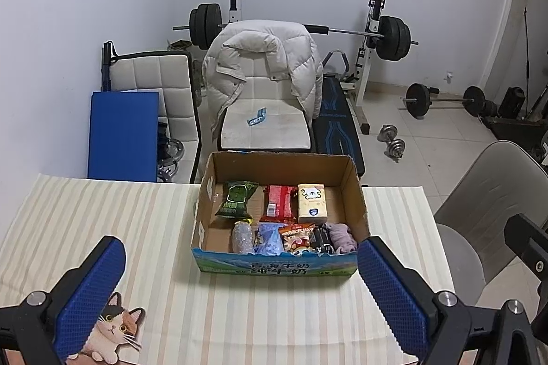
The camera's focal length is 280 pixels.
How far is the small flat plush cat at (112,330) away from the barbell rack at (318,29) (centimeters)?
185.5 cm
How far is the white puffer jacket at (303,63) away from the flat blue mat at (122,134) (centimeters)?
91.5 cm
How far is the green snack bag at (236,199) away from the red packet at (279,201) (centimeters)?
9.8 cm
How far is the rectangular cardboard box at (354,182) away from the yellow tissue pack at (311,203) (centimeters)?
10.6 cm
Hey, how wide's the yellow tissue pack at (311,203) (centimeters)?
6.6 cm
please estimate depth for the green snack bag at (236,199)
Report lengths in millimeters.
629 mm
